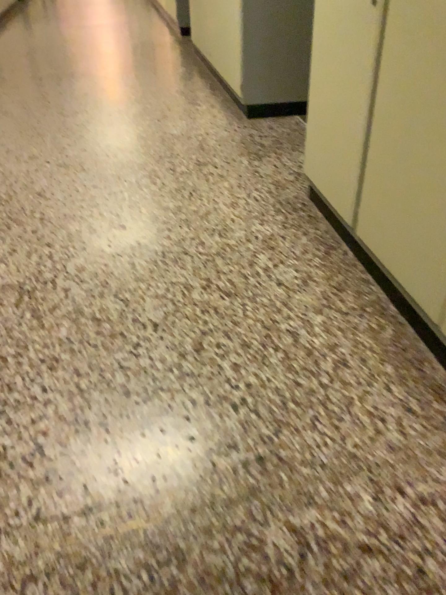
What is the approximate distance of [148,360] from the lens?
66.9 inches

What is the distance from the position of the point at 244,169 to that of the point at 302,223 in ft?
2.35

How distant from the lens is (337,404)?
1.51m

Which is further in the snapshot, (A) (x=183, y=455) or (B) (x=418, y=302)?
(B) (x=418, y=302)

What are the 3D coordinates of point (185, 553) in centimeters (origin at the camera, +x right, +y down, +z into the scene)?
(-9, 62, 117)

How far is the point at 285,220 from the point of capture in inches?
96.1

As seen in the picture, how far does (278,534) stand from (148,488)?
0.36 m

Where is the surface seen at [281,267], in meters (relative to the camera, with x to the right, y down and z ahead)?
(0.25, -0.10, 2.12)

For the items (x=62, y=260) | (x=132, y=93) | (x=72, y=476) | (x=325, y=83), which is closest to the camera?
(x=72, y=476)

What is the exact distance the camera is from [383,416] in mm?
1470

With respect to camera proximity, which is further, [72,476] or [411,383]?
[411,383]

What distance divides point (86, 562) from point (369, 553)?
666 millimetres

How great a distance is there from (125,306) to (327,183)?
3.42ft

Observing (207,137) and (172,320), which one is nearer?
(172,320)

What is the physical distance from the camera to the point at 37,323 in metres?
1.90

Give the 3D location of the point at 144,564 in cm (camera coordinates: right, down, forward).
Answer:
(-18, 64, 116)

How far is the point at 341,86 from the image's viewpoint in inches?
75.4

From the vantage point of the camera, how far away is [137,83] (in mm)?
4836

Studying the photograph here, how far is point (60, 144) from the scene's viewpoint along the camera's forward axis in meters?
3.52

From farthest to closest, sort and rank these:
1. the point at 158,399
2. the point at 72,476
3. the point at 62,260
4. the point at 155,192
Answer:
the point at 155,192, the point at 62,260, the point at 158,399, the point at 72,476

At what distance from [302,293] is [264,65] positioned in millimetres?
2191

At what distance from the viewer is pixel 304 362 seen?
1.66 m

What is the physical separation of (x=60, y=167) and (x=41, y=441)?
7.13 ft
